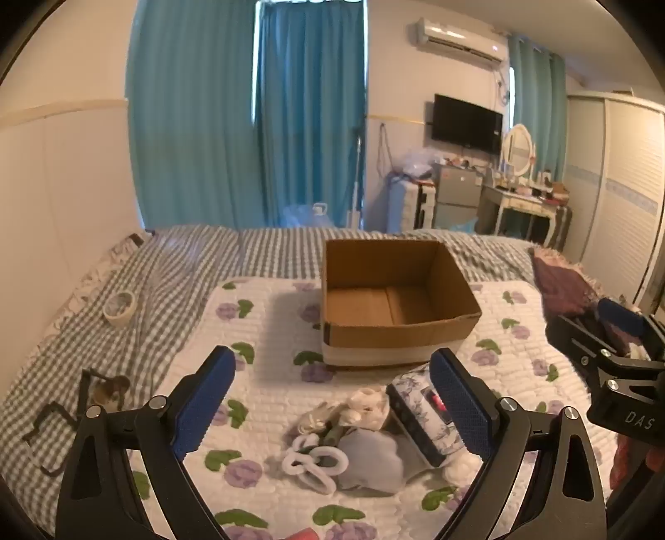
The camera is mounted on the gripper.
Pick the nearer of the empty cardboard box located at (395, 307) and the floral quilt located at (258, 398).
The floral quilt.
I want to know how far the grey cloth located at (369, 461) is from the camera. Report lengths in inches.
Roughly 8.2 inches.
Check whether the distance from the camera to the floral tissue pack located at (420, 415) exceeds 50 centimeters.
No.
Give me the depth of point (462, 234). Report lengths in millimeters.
Roughly 741 millimeters.
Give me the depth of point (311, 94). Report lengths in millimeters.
Roughly 1761 millimeters.
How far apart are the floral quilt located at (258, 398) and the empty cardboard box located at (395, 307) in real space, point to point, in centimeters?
Roughly 28.4 centimeters.
